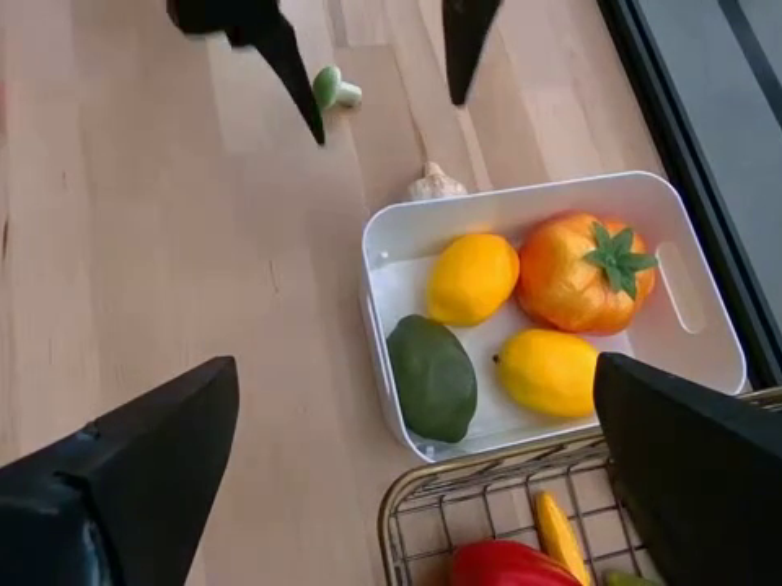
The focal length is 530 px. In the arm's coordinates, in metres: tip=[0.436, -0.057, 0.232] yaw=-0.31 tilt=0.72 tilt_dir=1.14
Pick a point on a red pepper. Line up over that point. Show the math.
Red pepper: pixel (507, 564)
Going straight down, the gripper lands at: (337, 453)
Offset right in the picture ≈ 0.084 m
Offset up in the picture ≈ -0.057 m
Picture right, in the arm's axes = (cos(yaw), sin(yaw)) = (cos(-0.31), sin(-0.31)) = (0.952, -0.305)
Picture up, in the arm's axes = (-sin(yaw), cos(yaw)) = (0.305, 0.952)
Move = offset right × picture right + offset up × picture up = 0.084 × (0.952, -0.305) + (-0.057) × (0.305, 0.952) = (0.063, -0.080) m
Goal = tip + move = (0.436, -0.057) + (0.063, -0.080) = (0.499, -0.137) m
Distance to move = √(0.063² + (-0.080)²) = 0.102 m
Lined up before moving (within 0.02 m)? 0.102 ≥ 0.02, so no
